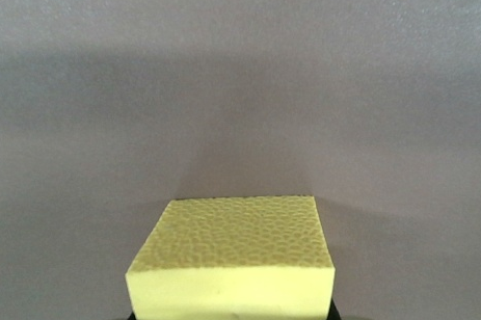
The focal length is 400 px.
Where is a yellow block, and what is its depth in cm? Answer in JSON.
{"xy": [230, 276], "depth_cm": 11.6}
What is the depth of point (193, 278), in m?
0.115
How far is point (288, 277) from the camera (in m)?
0.116
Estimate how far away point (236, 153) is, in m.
0.164
